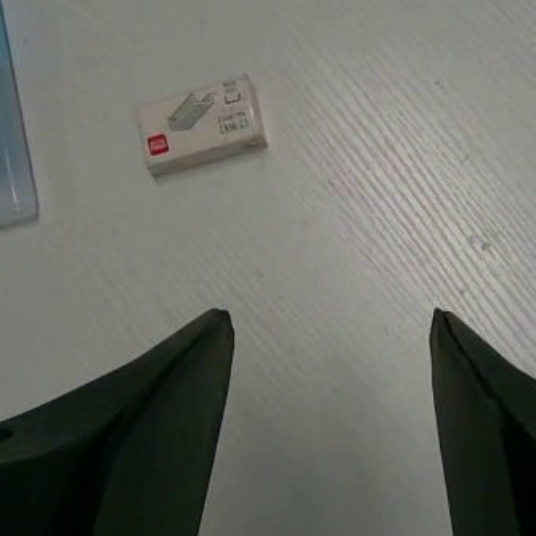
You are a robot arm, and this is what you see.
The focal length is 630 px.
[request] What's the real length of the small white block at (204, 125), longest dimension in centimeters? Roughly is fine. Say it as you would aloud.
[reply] five centimetres
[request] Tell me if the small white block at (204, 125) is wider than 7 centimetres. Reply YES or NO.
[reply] NO
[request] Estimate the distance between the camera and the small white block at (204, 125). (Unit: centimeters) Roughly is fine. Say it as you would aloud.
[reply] twenty-eight centimetres
